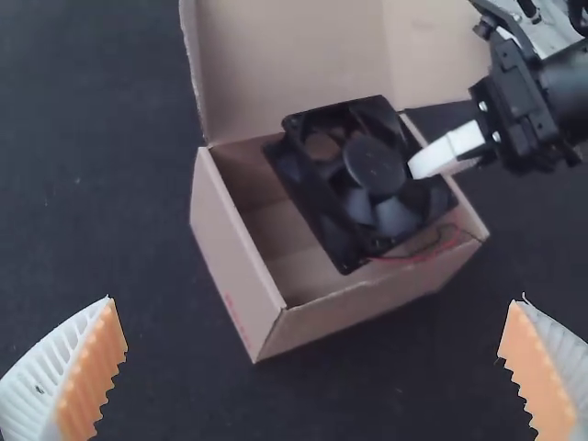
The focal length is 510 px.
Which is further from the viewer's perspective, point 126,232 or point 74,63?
point 74,63

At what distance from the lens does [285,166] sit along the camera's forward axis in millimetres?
289

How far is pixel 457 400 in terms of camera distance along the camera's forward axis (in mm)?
372

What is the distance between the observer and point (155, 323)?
33.9 cm

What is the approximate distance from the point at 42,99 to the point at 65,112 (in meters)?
0.037

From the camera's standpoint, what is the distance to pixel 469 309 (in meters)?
0.427

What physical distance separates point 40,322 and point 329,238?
0.709 feet

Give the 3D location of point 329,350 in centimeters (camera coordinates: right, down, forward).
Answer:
(0.9, 9.0, 36.8)

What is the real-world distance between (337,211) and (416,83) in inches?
6.26

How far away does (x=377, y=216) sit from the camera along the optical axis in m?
0.283

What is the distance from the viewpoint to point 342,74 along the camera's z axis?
36.2cm

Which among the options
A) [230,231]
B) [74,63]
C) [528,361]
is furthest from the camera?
[74,63]

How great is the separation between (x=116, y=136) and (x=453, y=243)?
0.997ft

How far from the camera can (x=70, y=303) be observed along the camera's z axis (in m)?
0.324

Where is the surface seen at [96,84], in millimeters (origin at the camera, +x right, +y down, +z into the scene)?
(-224, -148, 452)

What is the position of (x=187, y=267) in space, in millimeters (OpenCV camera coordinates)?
(-97, 29, 372)

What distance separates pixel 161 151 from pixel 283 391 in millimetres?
233

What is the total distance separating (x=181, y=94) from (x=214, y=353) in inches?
10.51

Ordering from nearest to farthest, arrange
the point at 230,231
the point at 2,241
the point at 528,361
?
the point at 528,361
the point at 230,231
the point at 2,241

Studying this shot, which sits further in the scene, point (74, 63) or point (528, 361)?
point (74, 63)

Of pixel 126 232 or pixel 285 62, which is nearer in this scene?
pixel 285 62

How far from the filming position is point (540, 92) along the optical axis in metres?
0.229

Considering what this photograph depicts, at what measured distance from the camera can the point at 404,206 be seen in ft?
0.955
